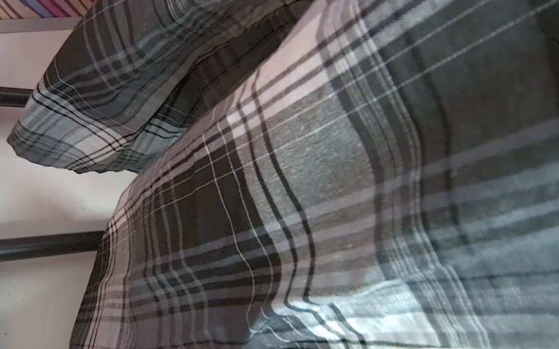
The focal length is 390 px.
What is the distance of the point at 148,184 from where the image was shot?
0.723 ft

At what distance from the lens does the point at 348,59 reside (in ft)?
0.417

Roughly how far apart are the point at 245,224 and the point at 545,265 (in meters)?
0.094

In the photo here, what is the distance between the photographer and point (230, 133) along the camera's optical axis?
0.163 metres

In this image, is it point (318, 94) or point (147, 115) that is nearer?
point (318, 94)

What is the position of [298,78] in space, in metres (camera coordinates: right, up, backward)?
(0.005, 0.030, -0.139)

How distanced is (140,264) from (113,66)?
11.8 centimetres

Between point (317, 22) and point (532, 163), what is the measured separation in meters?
0.070

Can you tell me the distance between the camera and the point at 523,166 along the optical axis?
10.7 cm

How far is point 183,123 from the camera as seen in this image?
31.1cm

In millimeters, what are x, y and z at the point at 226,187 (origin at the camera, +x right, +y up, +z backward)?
(-24, -5, -170)

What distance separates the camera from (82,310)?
282mm

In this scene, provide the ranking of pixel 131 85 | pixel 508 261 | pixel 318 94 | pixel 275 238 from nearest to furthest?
pixel 508 261, pixel 318 94, pixel 275 238, pixel 131 85

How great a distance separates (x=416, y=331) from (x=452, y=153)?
0.181 ft

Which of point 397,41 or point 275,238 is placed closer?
point 397,41

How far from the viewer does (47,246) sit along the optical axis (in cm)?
31.0

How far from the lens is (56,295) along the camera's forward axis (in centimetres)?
31.8

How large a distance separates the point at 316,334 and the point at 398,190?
67mm

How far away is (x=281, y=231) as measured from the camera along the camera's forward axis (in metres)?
0.153

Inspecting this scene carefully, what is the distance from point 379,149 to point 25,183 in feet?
1.167

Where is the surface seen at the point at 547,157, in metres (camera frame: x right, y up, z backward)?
(0.057, 0.003, -0.104)

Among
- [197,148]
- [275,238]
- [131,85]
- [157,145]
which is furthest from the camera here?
[157,145]

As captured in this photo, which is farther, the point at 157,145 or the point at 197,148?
the point at 157,145
